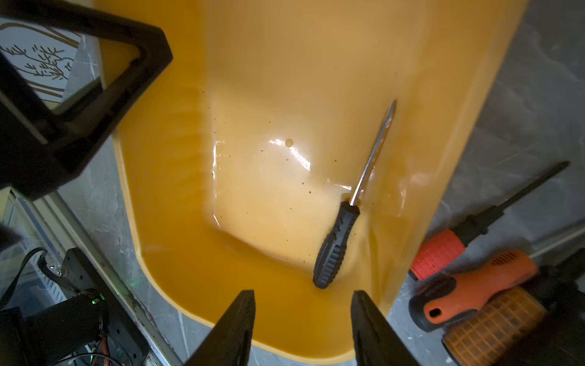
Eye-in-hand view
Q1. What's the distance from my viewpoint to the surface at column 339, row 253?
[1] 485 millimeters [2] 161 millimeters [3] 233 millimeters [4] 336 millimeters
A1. 2

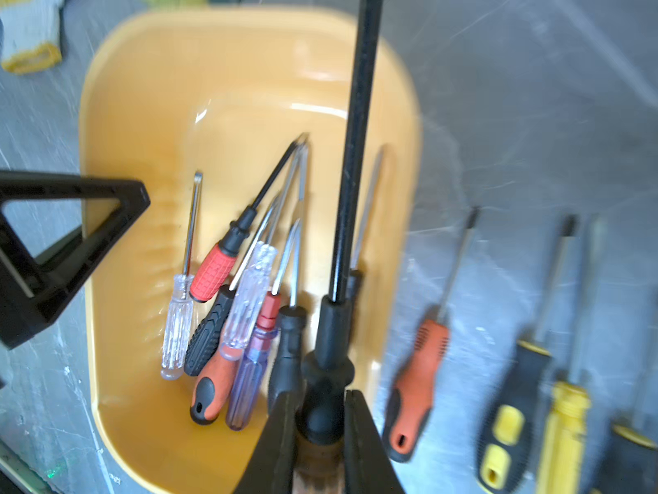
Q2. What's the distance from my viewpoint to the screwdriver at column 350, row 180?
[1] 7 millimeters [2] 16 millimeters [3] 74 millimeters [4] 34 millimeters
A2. 3

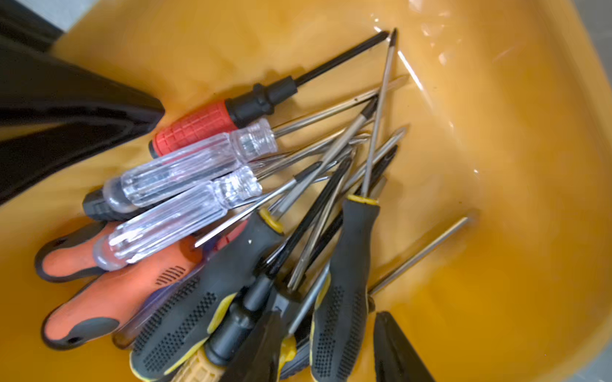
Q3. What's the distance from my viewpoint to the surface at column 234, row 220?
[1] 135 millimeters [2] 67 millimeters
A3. 1

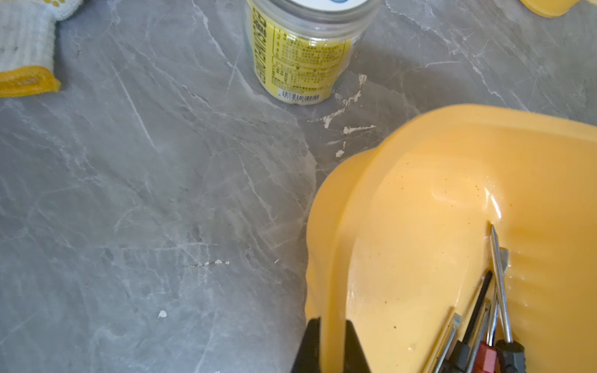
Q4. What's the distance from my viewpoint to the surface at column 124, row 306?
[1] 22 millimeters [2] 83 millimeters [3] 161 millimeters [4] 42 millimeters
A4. 3

